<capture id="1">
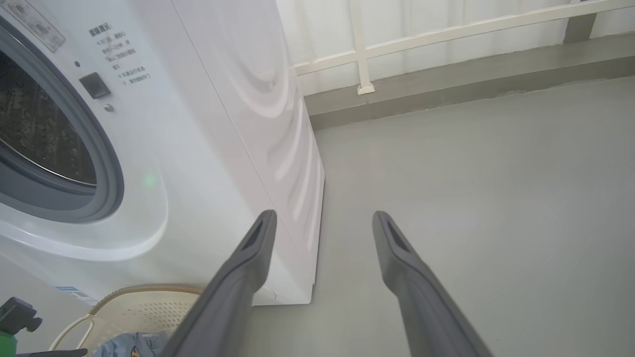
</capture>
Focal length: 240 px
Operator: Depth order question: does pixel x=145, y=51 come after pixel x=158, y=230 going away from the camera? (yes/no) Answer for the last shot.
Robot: No
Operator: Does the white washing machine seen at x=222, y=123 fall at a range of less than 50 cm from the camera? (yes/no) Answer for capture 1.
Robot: Yes
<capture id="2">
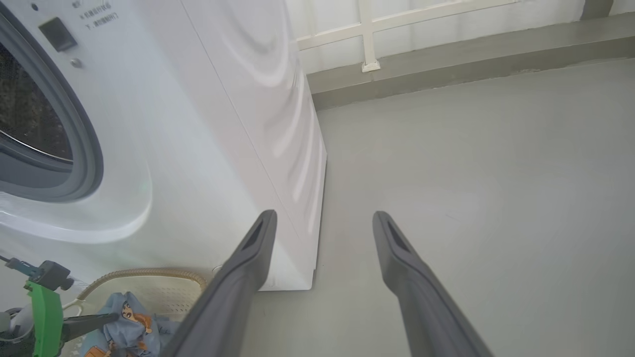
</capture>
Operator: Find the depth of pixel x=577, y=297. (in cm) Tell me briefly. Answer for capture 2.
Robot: Approximately 34.3 cm.
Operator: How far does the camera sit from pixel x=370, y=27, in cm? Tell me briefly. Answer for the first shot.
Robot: Looks like 95.1 cm.
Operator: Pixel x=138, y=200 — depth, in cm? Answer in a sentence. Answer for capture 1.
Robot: Pixel x=138, y=200 sits about 33.5 cm away.
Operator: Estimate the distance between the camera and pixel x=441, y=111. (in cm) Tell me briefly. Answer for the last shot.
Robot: 79.6 cm, roughly.
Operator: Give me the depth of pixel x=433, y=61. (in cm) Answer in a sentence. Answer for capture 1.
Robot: The camera is 106.2 cm from pixel x=433, y=61.
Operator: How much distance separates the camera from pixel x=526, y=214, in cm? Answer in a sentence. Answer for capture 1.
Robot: I'd say 51.1 cm.
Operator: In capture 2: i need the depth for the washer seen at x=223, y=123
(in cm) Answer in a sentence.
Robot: That's 24.0 cm.
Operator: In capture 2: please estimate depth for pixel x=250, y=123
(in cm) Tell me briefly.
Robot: Around 29.4 cm.
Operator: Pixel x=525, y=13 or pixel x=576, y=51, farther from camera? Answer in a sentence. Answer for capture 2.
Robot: Pixel x=525, y=13 is deeper.
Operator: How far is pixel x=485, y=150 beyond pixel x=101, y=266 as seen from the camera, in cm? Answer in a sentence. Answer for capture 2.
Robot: That's about 16.7 cm.
